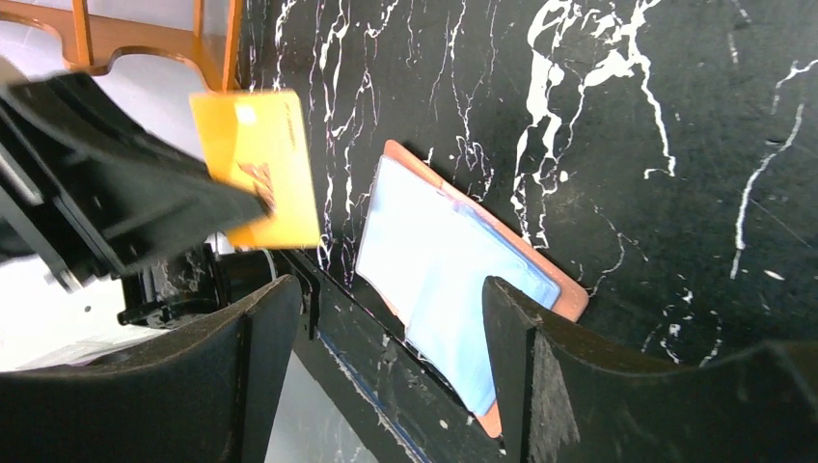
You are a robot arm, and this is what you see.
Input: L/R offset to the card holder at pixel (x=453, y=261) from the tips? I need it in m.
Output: About 0.033 metres right.
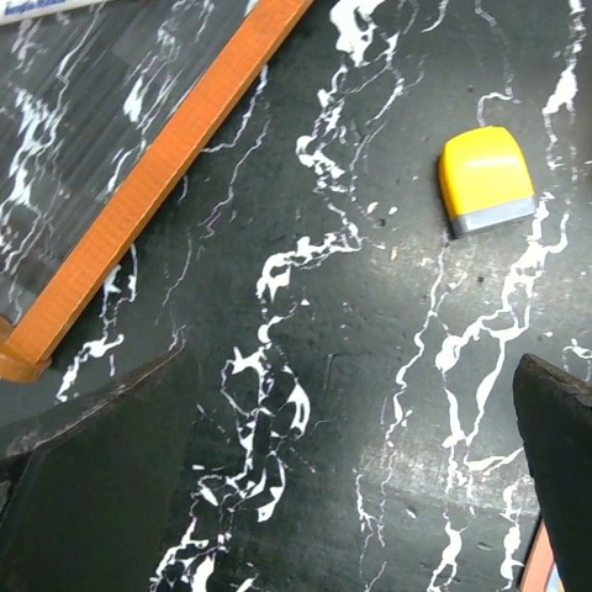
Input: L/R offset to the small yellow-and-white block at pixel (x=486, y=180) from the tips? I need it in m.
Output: About 0.068 metres right.
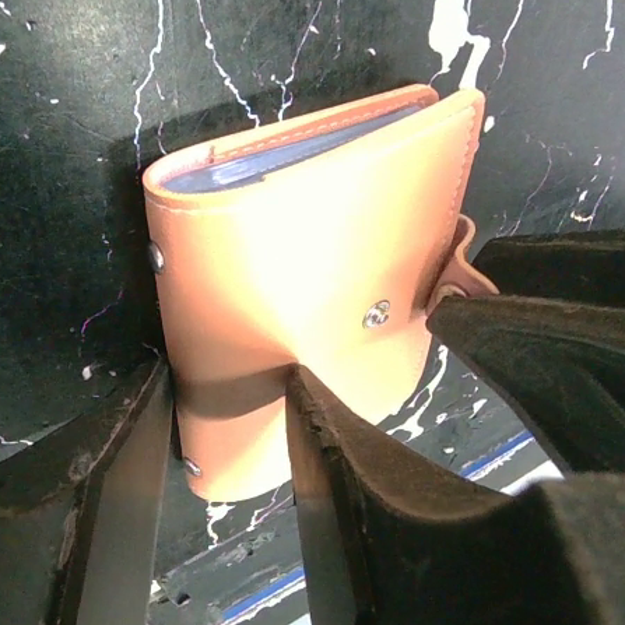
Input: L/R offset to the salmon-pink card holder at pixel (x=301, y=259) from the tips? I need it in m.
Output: About 0.016 metres right.
